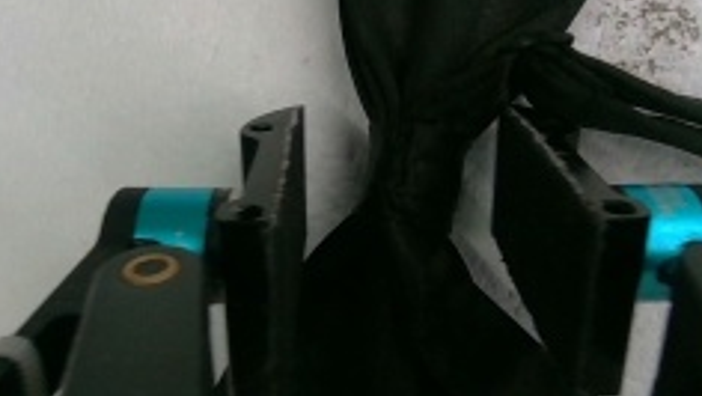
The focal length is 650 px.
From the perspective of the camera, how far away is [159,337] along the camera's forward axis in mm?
57

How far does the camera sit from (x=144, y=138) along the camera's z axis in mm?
118

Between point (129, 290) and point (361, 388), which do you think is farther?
point (361, 388)

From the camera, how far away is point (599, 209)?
6.9 centimetres

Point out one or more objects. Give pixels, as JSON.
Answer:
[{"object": "black bow tie", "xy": [450, 61]}]

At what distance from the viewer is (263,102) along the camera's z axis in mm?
117

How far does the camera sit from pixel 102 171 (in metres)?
0.119

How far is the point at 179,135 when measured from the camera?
0.118m

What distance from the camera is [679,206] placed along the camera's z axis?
0.076m

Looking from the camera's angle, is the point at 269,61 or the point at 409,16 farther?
the point at 269,61

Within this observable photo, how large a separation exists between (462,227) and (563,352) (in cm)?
3.0

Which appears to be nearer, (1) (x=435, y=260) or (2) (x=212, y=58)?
(1) (x=435, y=260)

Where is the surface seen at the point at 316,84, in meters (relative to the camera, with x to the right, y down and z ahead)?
(-0.006, -0.021, 0.116)

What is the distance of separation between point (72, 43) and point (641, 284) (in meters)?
0.105

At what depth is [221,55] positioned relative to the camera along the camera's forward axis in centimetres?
11.8

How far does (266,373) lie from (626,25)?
85 mm

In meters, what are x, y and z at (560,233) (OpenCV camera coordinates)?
(0.024, 0.004, 0.076)

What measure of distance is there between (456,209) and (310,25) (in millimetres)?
43
